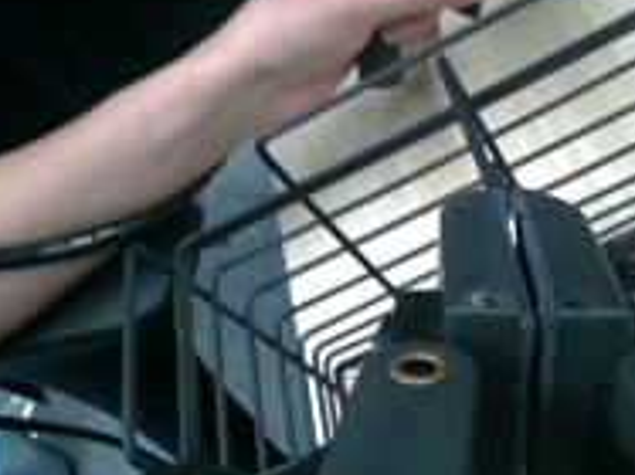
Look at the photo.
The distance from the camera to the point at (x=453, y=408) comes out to 6.5 centimeters.
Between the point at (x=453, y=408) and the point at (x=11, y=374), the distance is 40.6 centimeters.
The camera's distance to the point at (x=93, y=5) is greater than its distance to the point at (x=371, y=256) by 85.9 centimeters.
